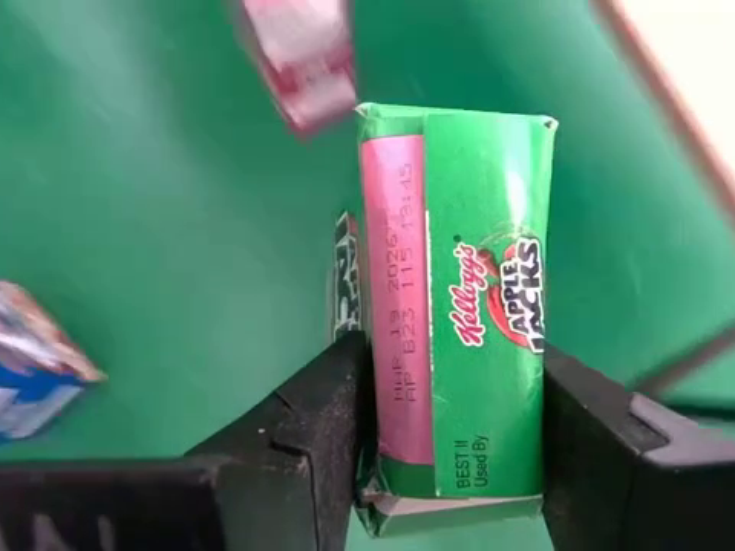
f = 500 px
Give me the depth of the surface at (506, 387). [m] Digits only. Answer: 0.080
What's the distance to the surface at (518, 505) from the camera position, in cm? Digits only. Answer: 8.0
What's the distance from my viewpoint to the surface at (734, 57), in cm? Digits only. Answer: 31.5
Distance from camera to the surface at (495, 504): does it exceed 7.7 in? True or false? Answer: False
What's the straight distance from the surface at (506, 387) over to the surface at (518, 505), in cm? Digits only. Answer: 2.0
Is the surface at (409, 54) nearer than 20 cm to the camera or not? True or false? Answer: False
